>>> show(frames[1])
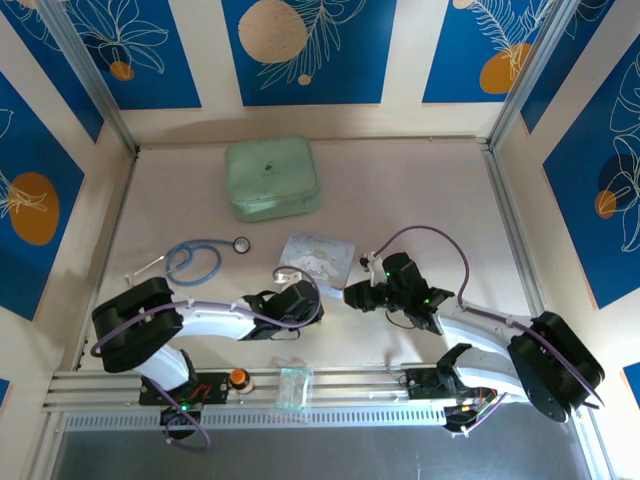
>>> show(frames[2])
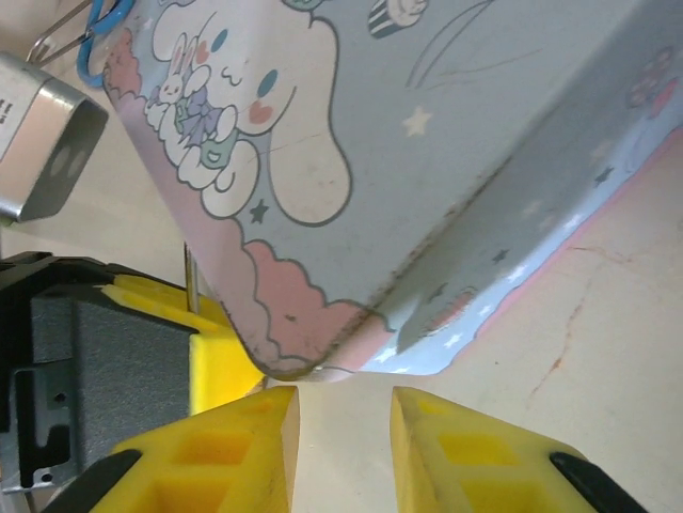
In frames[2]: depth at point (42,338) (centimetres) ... 12.1
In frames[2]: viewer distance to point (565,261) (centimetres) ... 12.6
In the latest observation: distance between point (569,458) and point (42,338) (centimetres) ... 13.5
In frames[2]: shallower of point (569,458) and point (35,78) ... point (569,458)
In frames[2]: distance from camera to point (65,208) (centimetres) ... 35.2
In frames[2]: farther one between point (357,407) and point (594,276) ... point (357,407)
